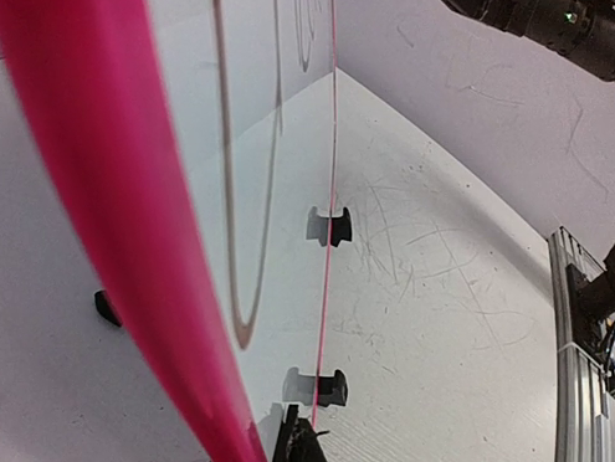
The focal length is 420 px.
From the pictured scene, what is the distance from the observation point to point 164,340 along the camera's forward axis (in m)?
0.045

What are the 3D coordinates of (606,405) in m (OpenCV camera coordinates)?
(0.405, 0.233, 0.440)

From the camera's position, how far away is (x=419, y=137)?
68.7 centimetres

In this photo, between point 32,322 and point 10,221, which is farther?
point 10,221

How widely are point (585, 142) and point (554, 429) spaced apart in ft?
1.571

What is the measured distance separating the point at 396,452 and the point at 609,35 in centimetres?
34.1

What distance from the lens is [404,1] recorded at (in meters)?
0.629

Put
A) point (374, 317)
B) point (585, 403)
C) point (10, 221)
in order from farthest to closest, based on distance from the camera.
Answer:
point (585, 403) > point (374, 317) > point (10, 221)

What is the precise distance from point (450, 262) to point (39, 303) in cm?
41.8

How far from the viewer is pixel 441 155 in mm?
682

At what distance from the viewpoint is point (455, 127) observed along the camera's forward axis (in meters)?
0.701

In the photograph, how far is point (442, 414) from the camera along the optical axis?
32.2cm

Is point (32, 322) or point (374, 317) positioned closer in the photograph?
point (32, 322)

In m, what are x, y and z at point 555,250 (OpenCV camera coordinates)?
(0.460, 0.038, 0.693)

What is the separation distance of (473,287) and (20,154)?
47.9 centimetres

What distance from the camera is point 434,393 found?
0.333m

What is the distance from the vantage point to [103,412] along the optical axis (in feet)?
0.657

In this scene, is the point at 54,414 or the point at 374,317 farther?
the point at 374,317

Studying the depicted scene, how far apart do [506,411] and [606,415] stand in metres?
0.220

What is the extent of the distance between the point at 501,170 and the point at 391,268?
1.369 ft

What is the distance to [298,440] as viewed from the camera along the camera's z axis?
0.262 feet

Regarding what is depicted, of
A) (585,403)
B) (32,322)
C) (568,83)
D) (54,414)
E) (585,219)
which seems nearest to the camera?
(54,414)

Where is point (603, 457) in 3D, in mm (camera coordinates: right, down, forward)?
(351, 264, 365)
